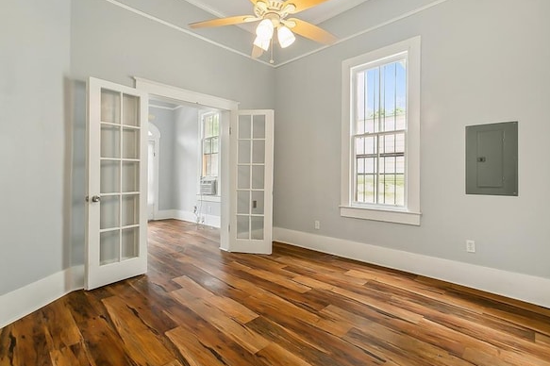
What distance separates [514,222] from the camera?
2.62 meters

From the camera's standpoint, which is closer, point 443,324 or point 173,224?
point 443,324

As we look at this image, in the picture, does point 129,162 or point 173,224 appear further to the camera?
point 173,224

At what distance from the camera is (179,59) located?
141 inches

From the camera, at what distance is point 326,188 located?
414 centimetres

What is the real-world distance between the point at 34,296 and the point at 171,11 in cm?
346

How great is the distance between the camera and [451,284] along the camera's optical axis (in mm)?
2934

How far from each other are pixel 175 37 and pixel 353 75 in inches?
96.9

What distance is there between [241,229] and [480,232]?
302 centimetres

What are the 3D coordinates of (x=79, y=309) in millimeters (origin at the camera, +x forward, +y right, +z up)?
(2303, -1680, -1089)

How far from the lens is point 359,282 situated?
2.99m

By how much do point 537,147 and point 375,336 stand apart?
2.25 m

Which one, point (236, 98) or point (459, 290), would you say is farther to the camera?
point (236, 98)

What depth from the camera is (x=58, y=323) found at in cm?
209

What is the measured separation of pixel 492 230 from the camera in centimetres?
273

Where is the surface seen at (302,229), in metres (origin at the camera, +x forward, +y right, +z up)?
(4.47, 0.45, -0.77)

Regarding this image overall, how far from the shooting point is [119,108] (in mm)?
2950

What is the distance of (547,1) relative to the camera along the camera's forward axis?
2412mm

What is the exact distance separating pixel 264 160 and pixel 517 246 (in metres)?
3.08

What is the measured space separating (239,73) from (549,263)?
14.2 feet

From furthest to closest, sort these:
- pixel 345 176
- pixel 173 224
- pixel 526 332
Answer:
pixel 173 224 → pixel 345 176 → pixel 526 332

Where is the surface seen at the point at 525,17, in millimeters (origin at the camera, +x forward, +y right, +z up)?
(2517, 2323, 1536)

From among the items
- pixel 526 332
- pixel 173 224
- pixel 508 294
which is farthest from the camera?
pixel 173 224
